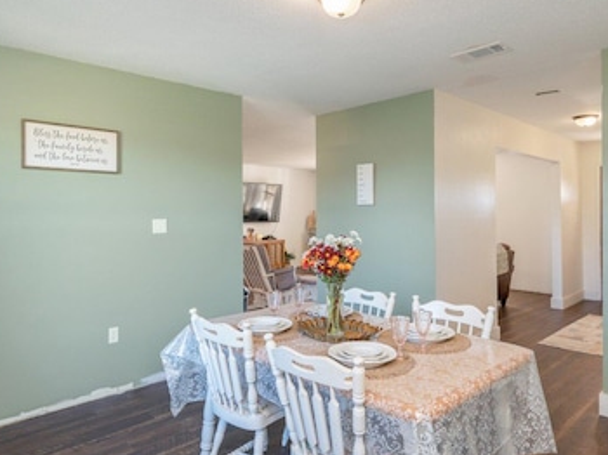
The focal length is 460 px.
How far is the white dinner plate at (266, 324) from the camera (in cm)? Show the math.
Edges: (241, 324), (292, 324)
True size ≈ 25.7 cm
Apparent size = 292 - 241 = 51 px
Depth = focal length · true size / apparent size = 460 · 25.7 / 51 = 231.8 cm
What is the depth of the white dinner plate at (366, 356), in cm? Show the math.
Edges: (327, 354), (396, 354)
True size ≈ 28.3 cm
Apparent size = 396 - 327 = 69 px
Depth = focal length · true size / apparent size = 460 · 28.3 / 69 = 188.7 cm
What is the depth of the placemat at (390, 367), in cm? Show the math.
Edges: (366, 377), (416, 361)
True size ≈ 20.0 cm
Apparent size = √((416 - 366)² + (377 - 361)²) = 52 px
Depth = focal length · true size / apparent size = 460 · 20.0 / 52 = 176.9 cm
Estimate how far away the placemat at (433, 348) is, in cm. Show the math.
Edges: (403, 350), (471, 342)
True size ≈ 30.3 cm
Apparent size = √((471 - 403)² + (350 - 342)²) = 68 px
Depth = focal length · true size / apparent size = 460 · 30.3 / 68 = 205.0 cm
